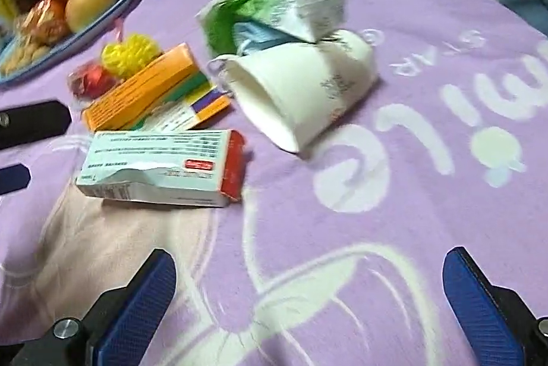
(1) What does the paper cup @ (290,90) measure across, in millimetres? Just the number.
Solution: 61
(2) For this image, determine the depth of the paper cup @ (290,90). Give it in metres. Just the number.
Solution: 0.211
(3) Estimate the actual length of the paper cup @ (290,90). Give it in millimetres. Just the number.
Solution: 93
